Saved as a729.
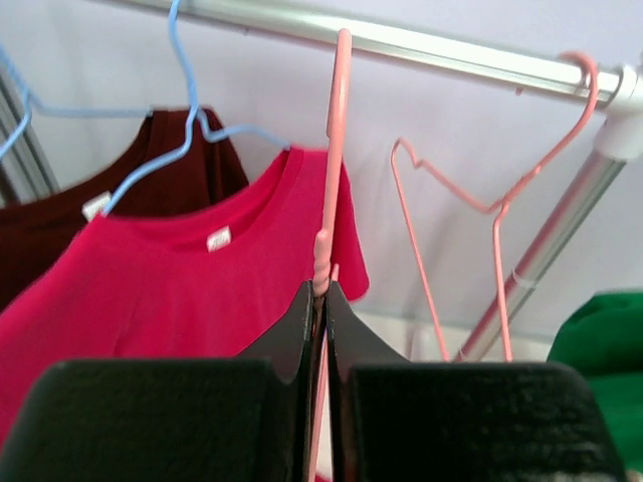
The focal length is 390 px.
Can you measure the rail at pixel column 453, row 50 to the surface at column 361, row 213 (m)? 0.392 m
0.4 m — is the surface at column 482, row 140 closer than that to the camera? no
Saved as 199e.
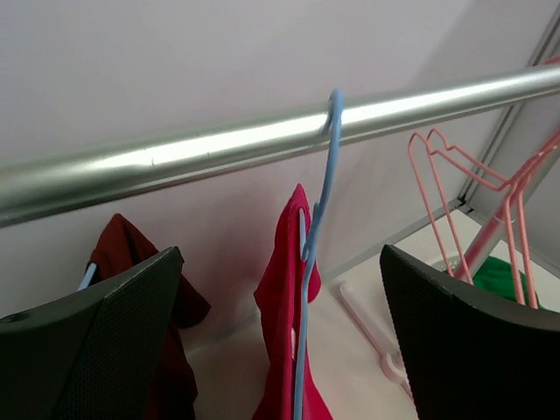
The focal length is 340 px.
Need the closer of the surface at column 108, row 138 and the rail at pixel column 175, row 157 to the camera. the rail at pixel column 175, row 157
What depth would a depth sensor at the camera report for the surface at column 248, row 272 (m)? 0.573 m
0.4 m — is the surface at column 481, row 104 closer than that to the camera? yes
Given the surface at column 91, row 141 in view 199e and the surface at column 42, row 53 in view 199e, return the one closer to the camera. the surface at column 42, row 53 in view 199e
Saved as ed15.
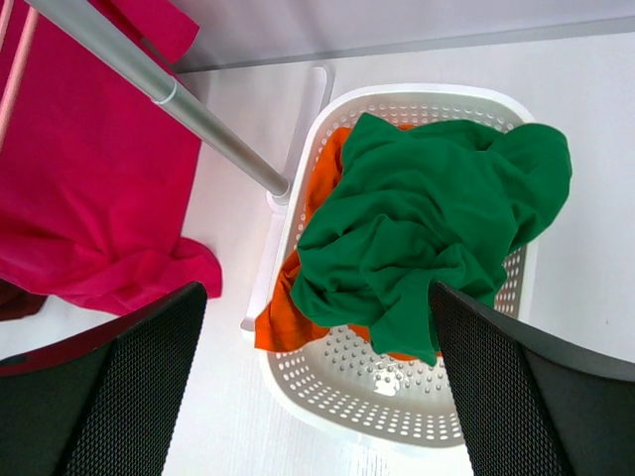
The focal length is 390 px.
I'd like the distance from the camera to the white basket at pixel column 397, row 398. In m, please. 0.410 m
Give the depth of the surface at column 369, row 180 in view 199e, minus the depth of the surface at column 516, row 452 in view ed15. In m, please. 0.550 m
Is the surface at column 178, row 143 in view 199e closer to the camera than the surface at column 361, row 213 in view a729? yes
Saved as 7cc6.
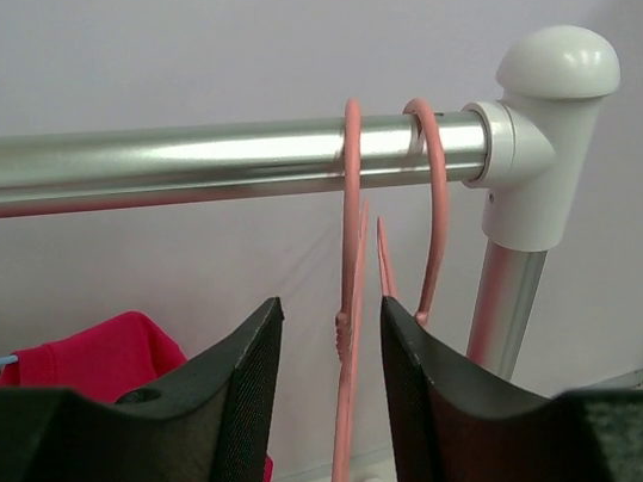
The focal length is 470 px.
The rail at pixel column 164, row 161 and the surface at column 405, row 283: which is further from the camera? the surface at column 405, row 283
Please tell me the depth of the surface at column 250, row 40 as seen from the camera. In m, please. 0.326 m
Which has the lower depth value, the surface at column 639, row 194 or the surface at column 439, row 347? the surface at column 439, row 347
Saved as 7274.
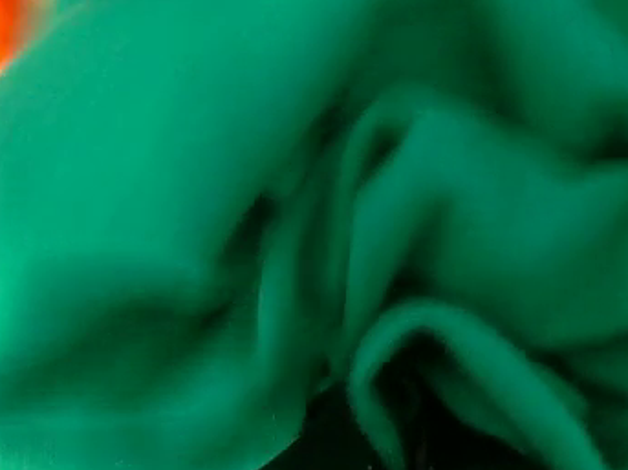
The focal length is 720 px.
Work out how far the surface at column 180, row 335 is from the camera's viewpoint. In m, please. 0.123 m
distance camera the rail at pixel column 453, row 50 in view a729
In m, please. 0.212 m
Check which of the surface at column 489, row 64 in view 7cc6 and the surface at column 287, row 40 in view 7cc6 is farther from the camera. the surface at column 489, row 64 in view 7cc6
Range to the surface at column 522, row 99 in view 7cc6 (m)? 0.123 m
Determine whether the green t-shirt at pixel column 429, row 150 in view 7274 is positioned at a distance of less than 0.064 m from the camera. no
